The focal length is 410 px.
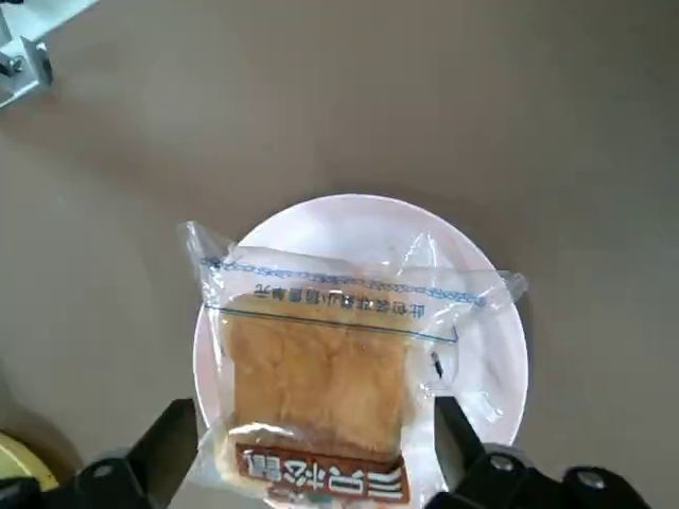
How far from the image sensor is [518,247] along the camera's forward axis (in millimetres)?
225

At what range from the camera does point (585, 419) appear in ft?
0.704

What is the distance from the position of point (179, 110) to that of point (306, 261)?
0.135m

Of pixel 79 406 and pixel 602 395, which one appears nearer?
pixel 602 395

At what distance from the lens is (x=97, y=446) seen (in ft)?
0.875

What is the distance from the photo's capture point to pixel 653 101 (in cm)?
21.6

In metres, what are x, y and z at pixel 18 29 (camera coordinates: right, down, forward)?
(-0.234, -0.165, 0.298)

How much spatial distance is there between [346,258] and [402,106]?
95mm

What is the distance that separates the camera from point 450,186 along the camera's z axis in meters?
0.234

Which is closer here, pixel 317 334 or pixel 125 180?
pixel 317 334

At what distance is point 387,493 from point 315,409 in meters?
0.046

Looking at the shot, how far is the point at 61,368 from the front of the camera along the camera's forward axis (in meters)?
0.275

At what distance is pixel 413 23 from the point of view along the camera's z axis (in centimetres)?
24.2

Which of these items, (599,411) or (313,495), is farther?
(599,411)

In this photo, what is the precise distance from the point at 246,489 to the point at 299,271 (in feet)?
0.361

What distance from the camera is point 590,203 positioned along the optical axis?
0.219 meters

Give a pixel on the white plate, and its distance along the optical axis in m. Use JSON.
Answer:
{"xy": [503, 366], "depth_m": 0.210}

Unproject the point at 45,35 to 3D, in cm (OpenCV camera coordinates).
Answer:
(-21.1, -15.8, 29.2)

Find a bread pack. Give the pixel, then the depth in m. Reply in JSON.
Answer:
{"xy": [318, 381], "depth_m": 0.178}
